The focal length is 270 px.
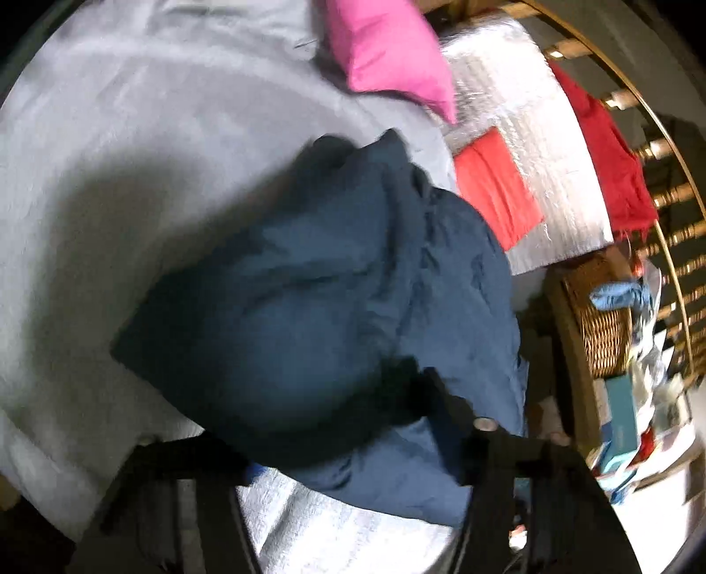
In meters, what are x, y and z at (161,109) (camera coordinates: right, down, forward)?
(-0.117, -0.119, 0.102)

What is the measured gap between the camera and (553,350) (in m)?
0.965

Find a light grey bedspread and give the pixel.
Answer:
(133, 146)

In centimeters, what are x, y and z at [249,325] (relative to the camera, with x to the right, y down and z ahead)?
(-2.9, 0.6, 7.2)

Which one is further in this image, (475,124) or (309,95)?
(475,124)

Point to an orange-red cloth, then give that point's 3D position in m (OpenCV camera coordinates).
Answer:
(499,190), at (0.473, -0.363, 0.726)

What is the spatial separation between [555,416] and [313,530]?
103.5 cm

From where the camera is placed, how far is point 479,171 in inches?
27.47

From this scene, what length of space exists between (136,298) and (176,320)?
0.041 metres

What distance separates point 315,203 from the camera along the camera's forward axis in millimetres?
104

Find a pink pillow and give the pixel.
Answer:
(393,58)

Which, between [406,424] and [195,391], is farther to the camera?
[406,424]

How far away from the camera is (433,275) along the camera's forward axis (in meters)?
0.157

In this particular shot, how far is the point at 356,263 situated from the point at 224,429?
78mm

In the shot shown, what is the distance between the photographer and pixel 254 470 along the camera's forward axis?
0.070 m

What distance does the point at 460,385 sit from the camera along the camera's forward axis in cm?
13.6

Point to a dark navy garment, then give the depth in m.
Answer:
(336, 305), 0.095 m

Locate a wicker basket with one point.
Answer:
(605, 336)

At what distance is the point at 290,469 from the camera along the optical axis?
72 millimetres

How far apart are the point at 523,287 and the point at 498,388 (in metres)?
1.091

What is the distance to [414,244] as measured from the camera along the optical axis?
5.63 inches

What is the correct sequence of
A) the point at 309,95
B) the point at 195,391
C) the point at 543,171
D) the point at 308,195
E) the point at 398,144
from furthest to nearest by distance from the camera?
the point at 543,171, the point at 309,95, the point at 398,144, the point at 308,195, the point at 195,391
